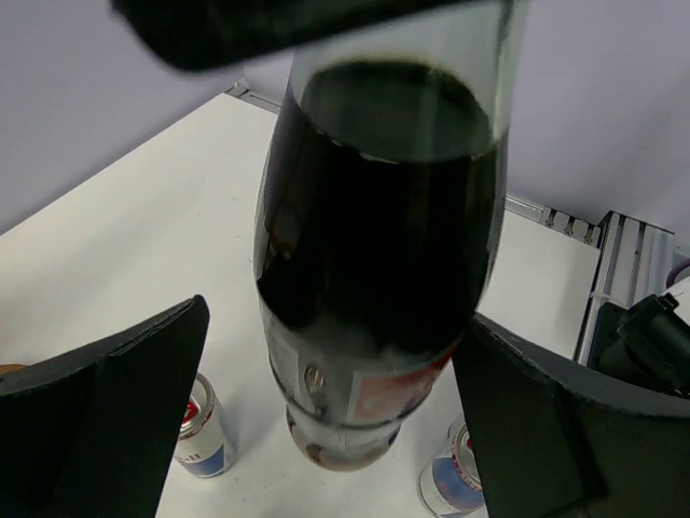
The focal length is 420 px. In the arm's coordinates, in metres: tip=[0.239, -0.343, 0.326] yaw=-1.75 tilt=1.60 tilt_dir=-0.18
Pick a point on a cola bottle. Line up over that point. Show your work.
Cola bottle: pixel (380, 213)
Where the gripper would land: (317, 503)
Error right in the image ≈ 0.008 m
Error up in the image ≈ -0.028 m, after correcting for the viewing angle (in raw pixels, the point is above the landing spot)
Image right, in the arm's axes = (cos(yaw), sin(yaw)) = (cos(-1.75), sin(-1.75)) = (-0.178, -0.984)
Image up, in the arm's axes = (-sin(yaw), cos(yaw)) = (0.984, -0.178)
Move = error right × image right + error up × image up = 0.008 × (-0.178, -0.984) + (-0.028) × (0.984, -0.178) = (-0.029, -0.003) m
Target = tip + move = (0.239, -0.343) + (-0.029, -0.003) = (0.210, -0.346) m
Distance to move = √((-0.029)² + (-0.003)²) = 0.029 m
Lined up before the move (within 0.02 m)? 0.029 ≥ 0.02, so no
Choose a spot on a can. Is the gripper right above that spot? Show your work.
Can: pixel (205, 450)
Where the gripper would land: (317, 503)
Error right in the image ≈ -0.089 m
Error up in the image ≈ 0.016 m
Image right, in the arm's axes = (cos(yaw), sin(yaw)) = (cos(-1.75), sin(-1.75)) = (-0.178, -0.984)
Image up, in the arm's axes = (-sin(yaw), cos(yaw)) = (0.984, -0.178)
Move = error right × image right + error up × image up = -0.089 × (-0.178, -0.984) + 0.016 × (0.984, -0.178) = (0.032, 0.085) m
Target = tip + move = (0.239, -0.343) + (0.032, 0.085) = (0.271, -0.258) m
Distance to move = √(0.032² + 0.085²) = 0.091 m
Lined up (within 0.02 m)? 0.091 ≥ 0.02, so no
